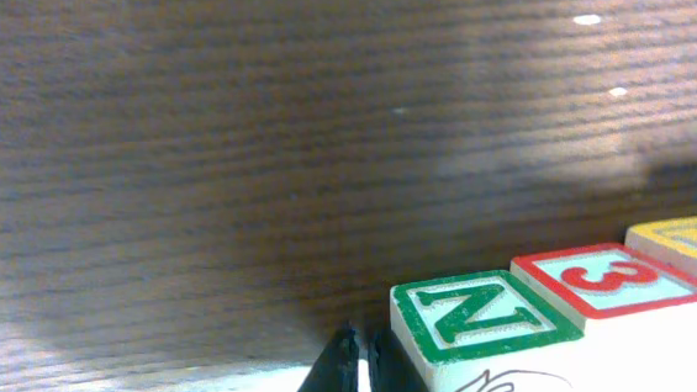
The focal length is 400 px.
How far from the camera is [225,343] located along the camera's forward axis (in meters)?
0.091

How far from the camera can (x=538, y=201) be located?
0.305 feet

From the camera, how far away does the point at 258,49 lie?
0.078 metres

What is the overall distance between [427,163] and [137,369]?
0.260 ft

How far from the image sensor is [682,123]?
9.3 cm

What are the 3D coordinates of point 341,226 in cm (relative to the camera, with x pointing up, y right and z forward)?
(-0.7, -0.2, 8.8)

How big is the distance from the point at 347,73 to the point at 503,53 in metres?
0.034

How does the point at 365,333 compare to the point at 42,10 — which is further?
the point at 365,333

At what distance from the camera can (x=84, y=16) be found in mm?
73

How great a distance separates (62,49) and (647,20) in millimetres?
119

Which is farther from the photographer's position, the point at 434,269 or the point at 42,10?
the point at 434,269

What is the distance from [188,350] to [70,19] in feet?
0.229

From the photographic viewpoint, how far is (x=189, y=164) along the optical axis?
8.1 cm

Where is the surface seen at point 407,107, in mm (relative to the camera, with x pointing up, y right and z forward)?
(18, 12, 84)

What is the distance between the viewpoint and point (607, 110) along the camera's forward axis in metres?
0.090

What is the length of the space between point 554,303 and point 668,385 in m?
0.028

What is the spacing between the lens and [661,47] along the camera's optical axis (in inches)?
3.47

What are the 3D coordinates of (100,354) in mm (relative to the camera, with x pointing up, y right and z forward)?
(-35, -54, 88)

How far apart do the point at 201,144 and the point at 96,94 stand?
2.0cm

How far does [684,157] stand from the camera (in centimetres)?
9.5
